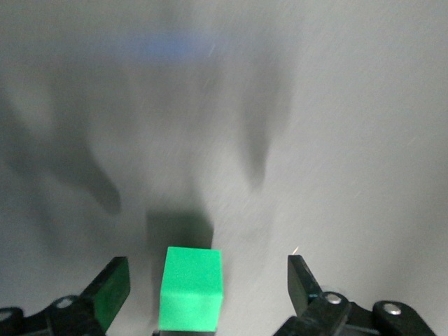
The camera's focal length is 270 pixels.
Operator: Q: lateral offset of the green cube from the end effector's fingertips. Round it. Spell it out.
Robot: One centimetre left
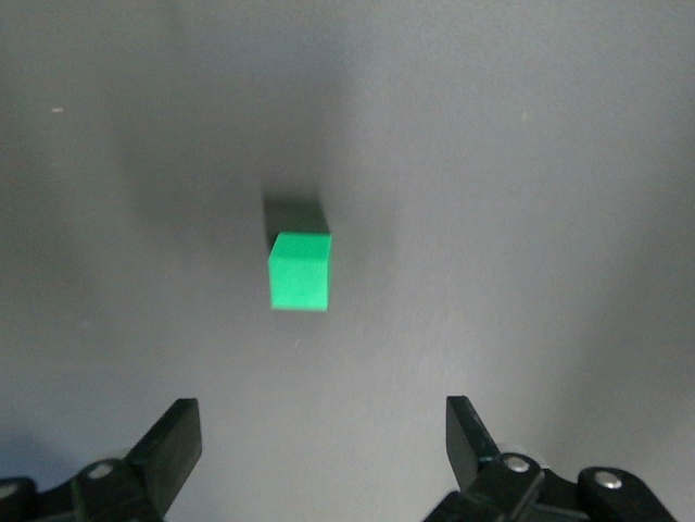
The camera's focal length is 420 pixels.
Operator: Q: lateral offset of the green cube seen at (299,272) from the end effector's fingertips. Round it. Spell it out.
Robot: Two centimetres left
